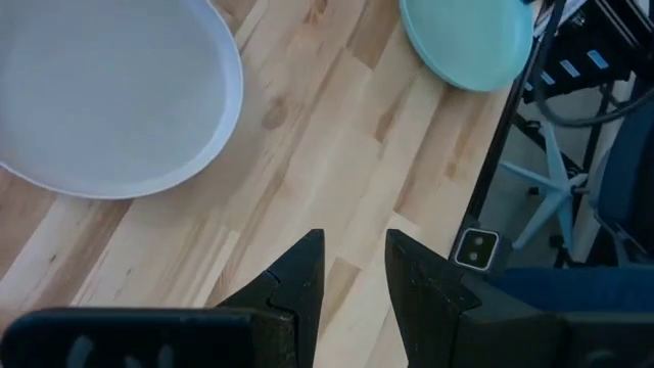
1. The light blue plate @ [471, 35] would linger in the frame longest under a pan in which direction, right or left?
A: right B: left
A
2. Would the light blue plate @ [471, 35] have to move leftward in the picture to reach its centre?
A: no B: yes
B
